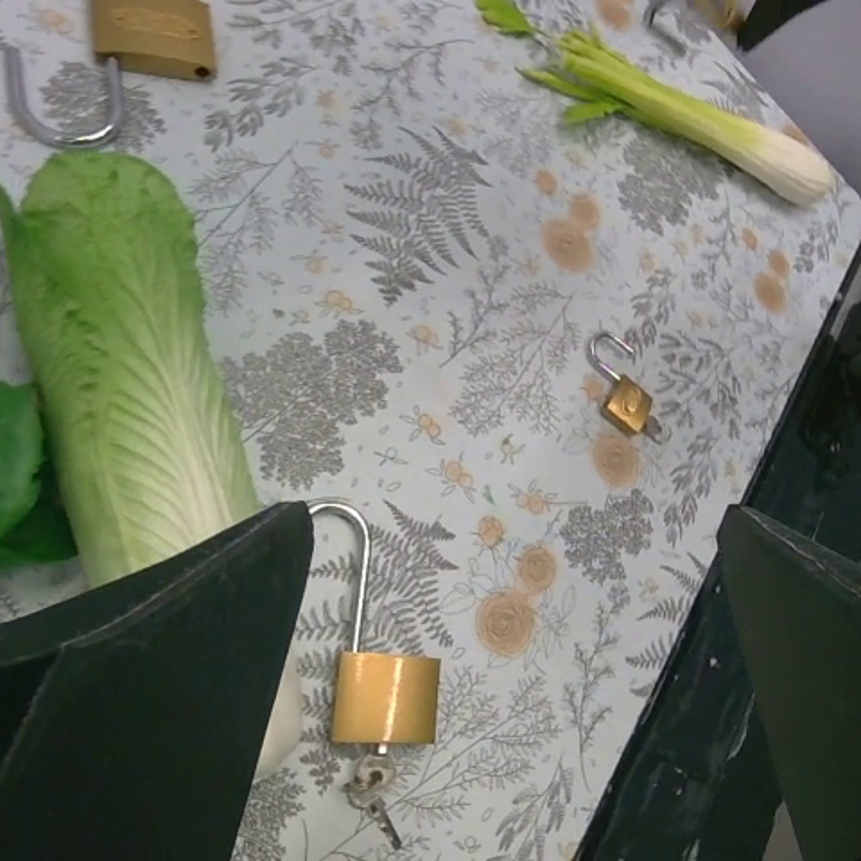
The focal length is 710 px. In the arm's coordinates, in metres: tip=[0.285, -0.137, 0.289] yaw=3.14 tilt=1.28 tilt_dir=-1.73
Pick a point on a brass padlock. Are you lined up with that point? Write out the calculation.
Brass padlock: pixel (386, 691)
Where the gripper would land if it went straight down: (280, 630)
Gap right in the picture ≈ 0.056 m
Gap up in the picture ≈ -0.030 m
Picture right, in the arm's axes = (cos(yaw), sin(yaw)) = (cos(3.14), sin(3.14)) = (-1.000, 0.002)
Picture up, in the arm's axes = (-sin(yaw), cos(yaw)) = (-0.002, -1.000)
Move = gap right × picture right + gap up × picture up = 0.056 × (-1.000, 0.002) + (-0.030) × (-0.002, -1.000) = (-0.056, 0.030) m
New position = tip + move = (0.285, -0.137) + (-0.056, 0.030) = (0.229, -0.107) m
Distance to move = √((-0.056)² + 0.030²) = 0.064 m
Lined up (within 0.02 m)? 0.064 ≥ 0.02, so no
